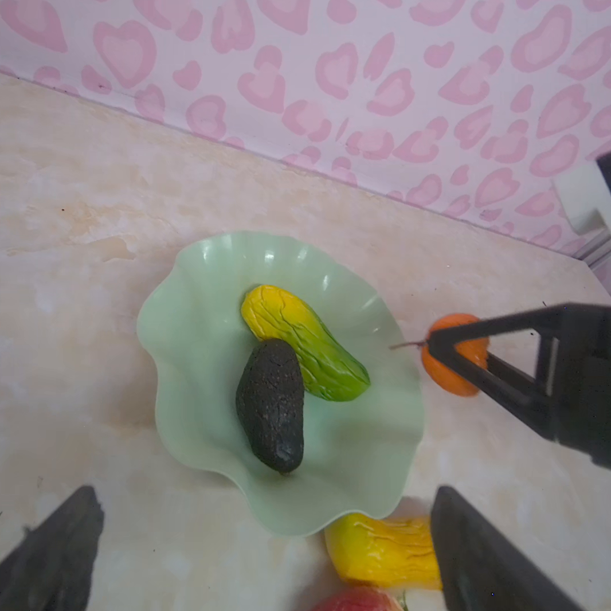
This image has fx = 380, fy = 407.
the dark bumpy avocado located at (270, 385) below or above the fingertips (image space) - above
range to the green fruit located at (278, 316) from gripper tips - 9.0 in
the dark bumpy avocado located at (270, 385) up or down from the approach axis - down
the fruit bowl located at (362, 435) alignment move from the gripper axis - right 3.2 in / down 5.6 in
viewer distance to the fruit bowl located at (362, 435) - 11.8 in
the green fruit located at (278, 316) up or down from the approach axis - down
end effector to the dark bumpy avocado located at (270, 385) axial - 6.1 in
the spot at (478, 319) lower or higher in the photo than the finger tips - higher
